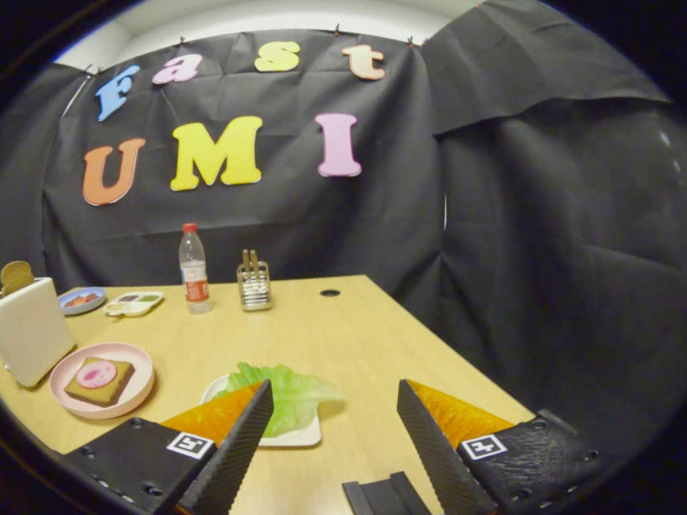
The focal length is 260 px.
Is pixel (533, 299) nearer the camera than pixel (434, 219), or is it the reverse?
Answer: pixel (533, 299)
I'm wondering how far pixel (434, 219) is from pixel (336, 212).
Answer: 41.0cm
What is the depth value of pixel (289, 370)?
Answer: 30.3cm
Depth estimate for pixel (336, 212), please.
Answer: 100.2cm
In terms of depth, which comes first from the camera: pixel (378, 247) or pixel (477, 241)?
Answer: pixel (477, 241)
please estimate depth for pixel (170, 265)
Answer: 84.1cm
